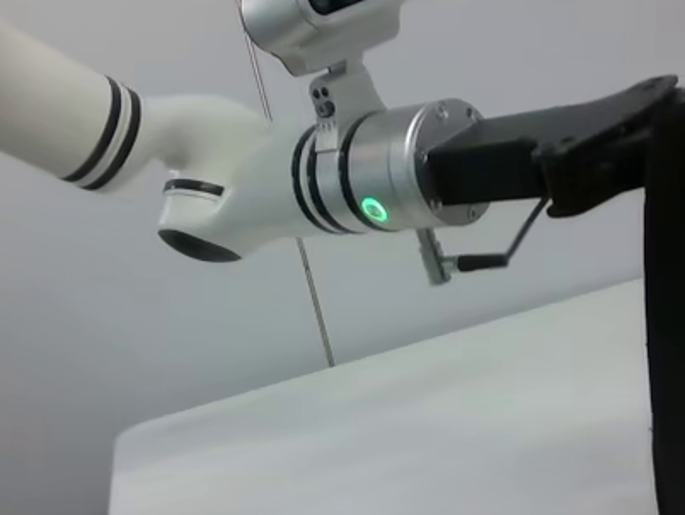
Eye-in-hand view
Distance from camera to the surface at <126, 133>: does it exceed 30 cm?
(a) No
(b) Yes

b

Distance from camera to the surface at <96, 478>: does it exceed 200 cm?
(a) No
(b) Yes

a

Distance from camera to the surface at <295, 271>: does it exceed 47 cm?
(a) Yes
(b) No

a

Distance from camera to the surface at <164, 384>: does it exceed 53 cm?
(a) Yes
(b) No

a

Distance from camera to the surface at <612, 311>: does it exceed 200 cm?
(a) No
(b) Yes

a

